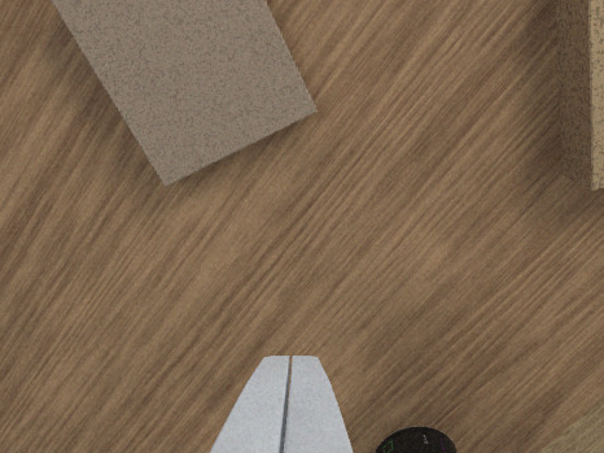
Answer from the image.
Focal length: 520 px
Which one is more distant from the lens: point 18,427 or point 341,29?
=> point 18,427
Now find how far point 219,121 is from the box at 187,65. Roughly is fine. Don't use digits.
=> thirty-three millimetres
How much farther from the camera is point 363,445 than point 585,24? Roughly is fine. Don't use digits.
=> one hundred thirty-six millimetres
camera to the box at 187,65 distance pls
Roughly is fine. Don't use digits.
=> two hundred seventy-eight millimetres
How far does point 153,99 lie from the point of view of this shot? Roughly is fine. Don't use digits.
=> two hundred eighty-four millimetres
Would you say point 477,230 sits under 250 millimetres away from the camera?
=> no
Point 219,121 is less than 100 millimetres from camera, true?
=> no
